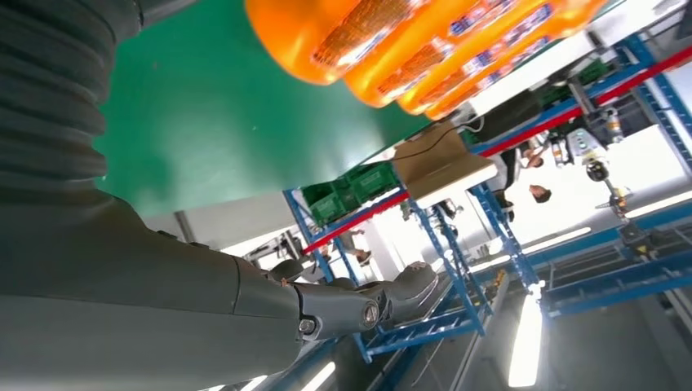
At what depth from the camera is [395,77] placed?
0.825 feet

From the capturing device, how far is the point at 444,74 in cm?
32.1

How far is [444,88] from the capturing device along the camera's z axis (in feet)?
1.10
